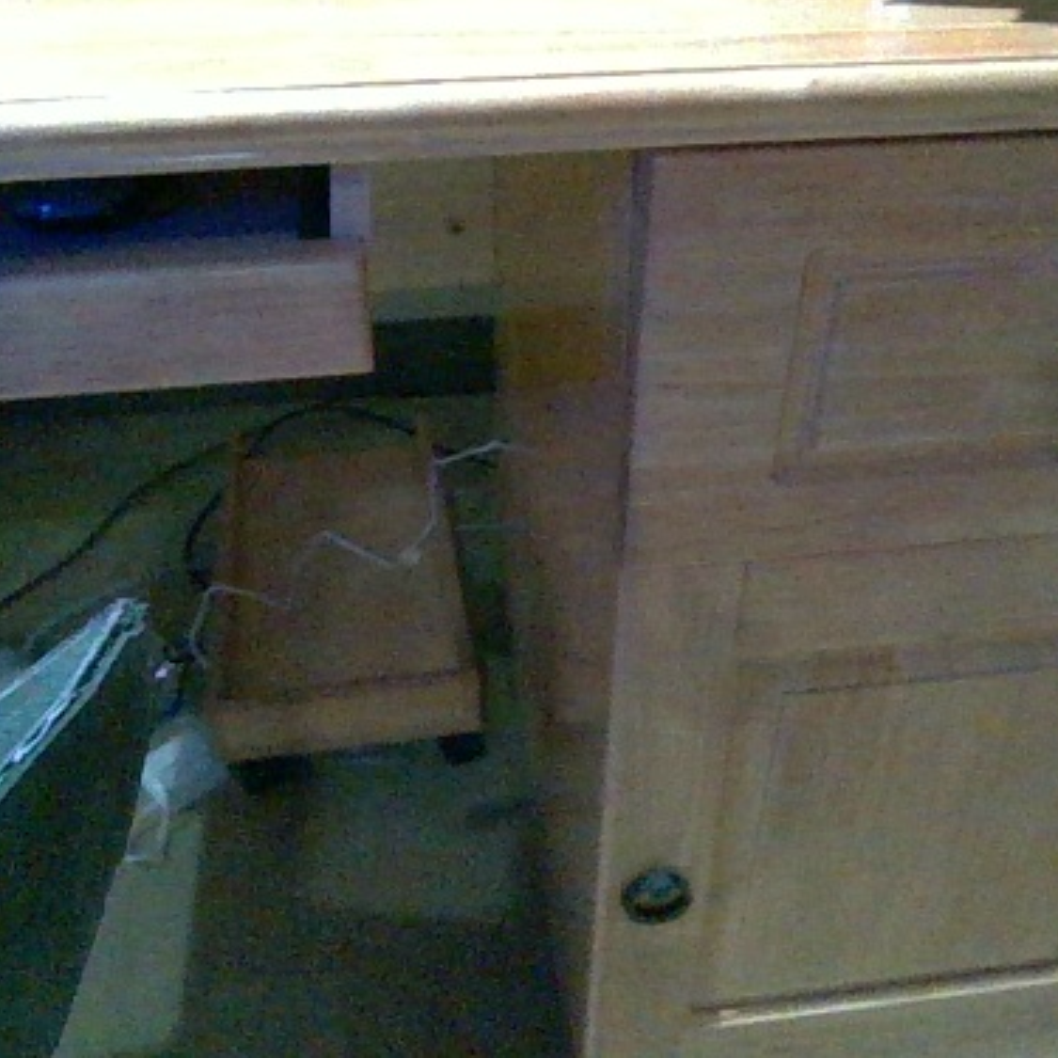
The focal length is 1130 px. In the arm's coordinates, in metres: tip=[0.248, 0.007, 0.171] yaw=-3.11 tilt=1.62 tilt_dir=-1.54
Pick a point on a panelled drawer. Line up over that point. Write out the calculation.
Panelled drawer: at (870, 317)
Spot straight below the gripper: (597, 917)
Gap right in the picture ≈ 0.128 m
Gap up in the picture ≈ 0.327 m
Picture right, in the arm's axes = (cos(yaw), sin(yaw)) = (cos(-3.11), sin(-3.11)) = (-1.000, -0.032)
Picture up, in the arm's axes = (-sin(yaw), cos(yaw)) = (0.032, -1.000)
Move = gap right × picture right + gap up × picture up = 0.128 × (-1.000, -0.032) + 0.327 × (0.032, -1.000) = (-0.118, -0.331) m
Target = tip + move = (0.248, 0.007) + (-0.118, -0.331) = (0.130, -0.324) m
Length of the move = √((-0.118)² + (-0.331)²) = 0.351 m
Lined up before the move (within 0.02 m)? 0.351 ≥ 0.02, so no
